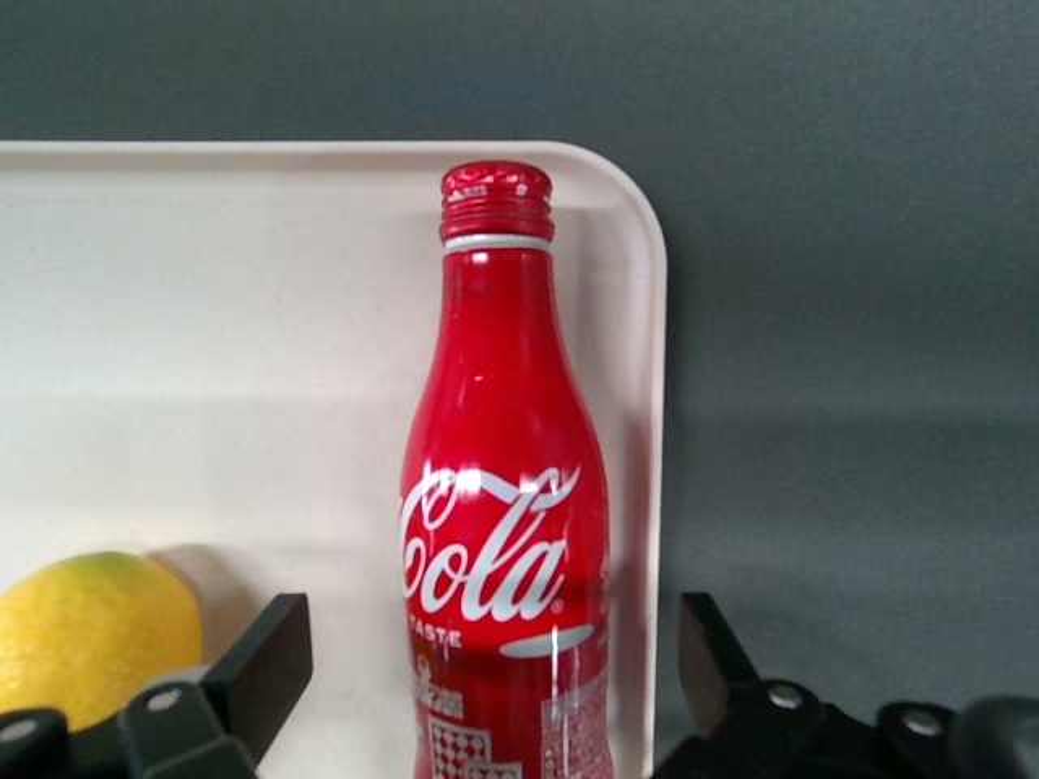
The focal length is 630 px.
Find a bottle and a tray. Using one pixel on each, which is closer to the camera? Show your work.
Bottle: at (504, 479), depth: about 14.1 cm
Tray: at (221, 307), depth: about 19.3 cm
Compare the depths: 14.1 < 19.3
Closer: bottle
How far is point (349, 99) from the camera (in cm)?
19.0
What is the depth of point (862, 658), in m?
0.190
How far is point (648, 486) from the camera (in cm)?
18.3
